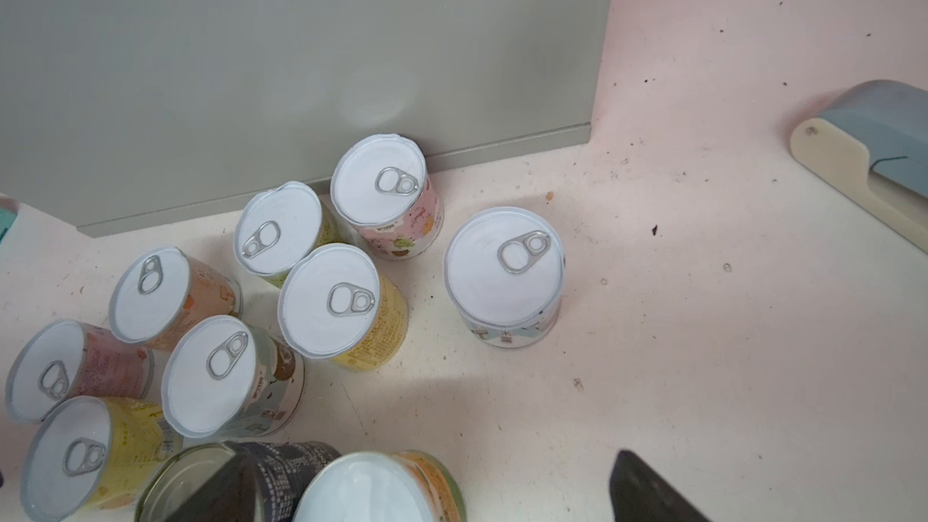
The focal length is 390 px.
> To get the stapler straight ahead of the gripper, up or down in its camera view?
up
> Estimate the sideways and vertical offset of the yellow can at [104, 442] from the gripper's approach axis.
left 8.6 inches and down 5.6 inches
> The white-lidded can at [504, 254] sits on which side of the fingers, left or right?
right
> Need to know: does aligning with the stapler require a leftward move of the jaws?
no
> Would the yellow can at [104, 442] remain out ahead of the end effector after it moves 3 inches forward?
yes
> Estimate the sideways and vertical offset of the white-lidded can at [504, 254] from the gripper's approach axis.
right 2.0 inches and down 0.9 inches
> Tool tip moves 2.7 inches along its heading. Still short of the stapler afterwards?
yes
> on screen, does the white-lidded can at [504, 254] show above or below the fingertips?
above
